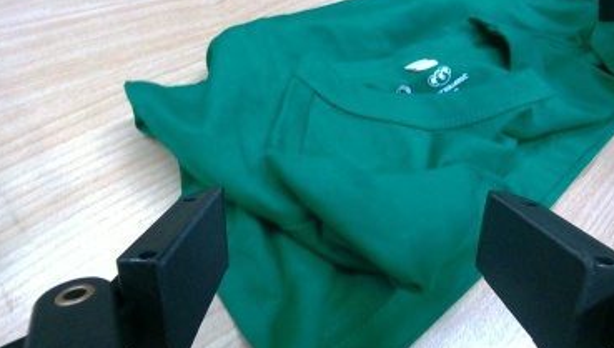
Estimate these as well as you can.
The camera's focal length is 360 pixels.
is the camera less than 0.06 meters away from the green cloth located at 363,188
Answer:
no
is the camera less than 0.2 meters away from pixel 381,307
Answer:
yes
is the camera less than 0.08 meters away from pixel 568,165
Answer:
no
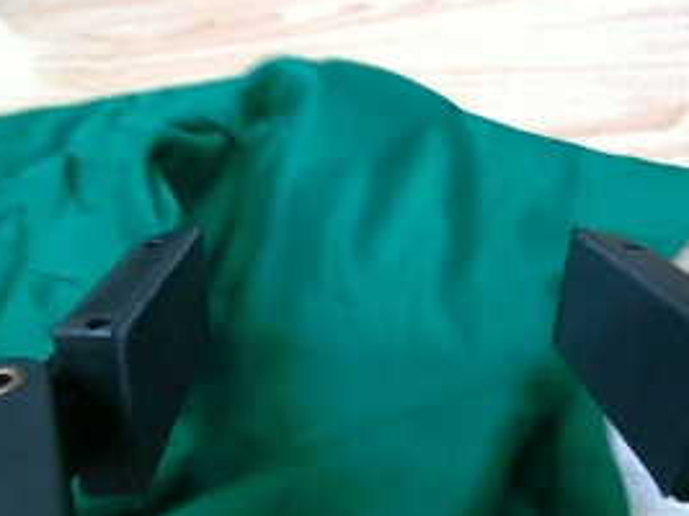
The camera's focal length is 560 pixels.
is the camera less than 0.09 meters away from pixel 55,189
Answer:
no
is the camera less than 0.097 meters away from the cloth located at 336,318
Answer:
no
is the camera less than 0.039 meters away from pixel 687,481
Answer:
no
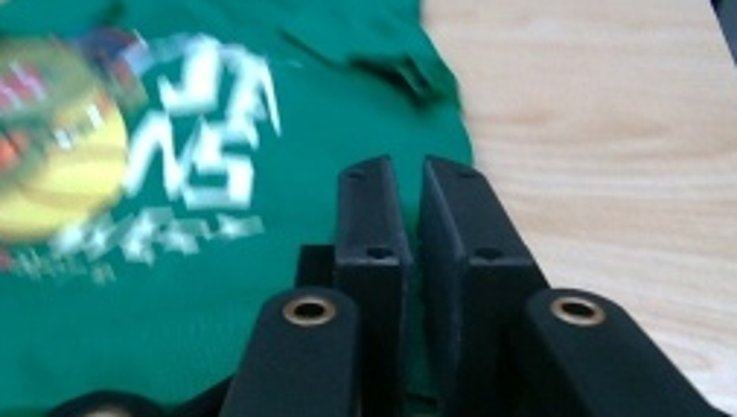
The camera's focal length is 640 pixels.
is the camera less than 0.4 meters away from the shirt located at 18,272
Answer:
yes
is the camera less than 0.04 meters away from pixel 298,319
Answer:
no
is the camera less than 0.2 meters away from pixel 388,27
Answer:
no
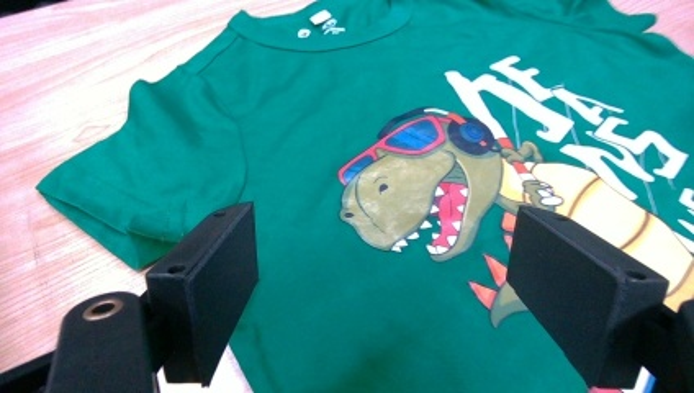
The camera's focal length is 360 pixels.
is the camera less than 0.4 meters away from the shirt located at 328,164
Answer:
yes
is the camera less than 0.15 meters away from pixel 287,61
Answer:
no
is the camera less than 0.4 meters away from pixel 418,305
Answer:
yes
